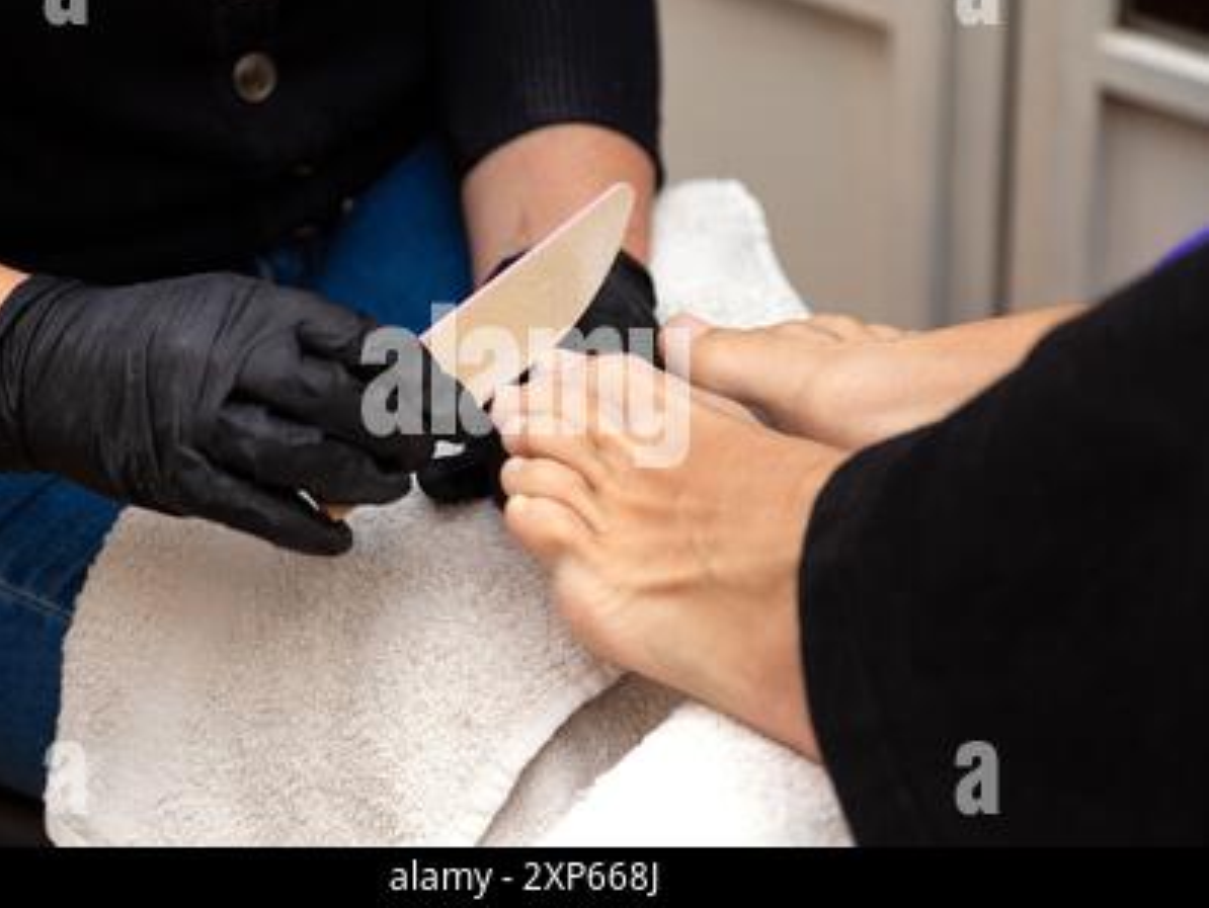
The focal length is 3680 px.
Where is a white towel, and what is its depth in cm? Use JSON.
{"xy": [405, 669], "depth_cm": 149.5}
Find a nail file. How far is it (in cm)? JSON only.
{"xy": [530, 302], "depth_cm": 151.4}
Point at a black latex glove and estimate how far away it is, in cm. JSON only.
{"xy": [189, 402], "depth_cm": 146.0}
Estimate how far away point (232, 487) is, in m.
1.46
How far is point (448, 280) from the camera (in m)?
1.74
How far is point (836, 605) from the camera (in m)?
1.36
